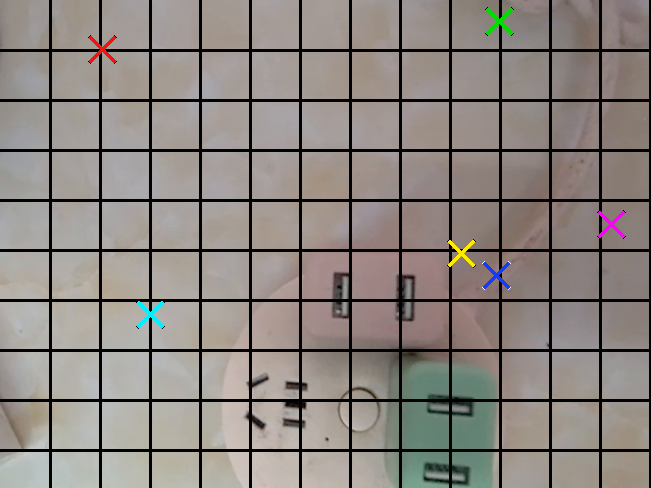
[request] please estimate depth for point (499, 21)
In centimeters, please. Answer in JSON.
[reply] {"estimate_cm": 27.5}
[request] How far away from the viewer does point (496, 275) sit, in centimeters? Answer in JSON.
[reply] {"estimate_cm": 24.6}
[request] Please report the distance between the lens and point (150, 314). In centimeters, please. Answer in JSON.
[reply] {"estimate_cm": 26.0}
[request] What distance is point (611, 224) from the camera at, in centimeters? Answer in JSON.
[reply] {"estimate_cm": 26.4}
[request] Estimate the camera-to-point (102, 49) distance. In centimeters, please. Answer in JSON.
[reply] {"estimate_cm": 27.5}
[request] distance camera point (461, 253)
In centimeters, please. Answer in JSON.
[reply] {"estimate_cm": 26.3}
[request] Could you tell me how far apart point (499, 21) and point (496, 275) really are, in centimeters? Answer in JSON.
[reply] {"estimate_cm": 9.7}
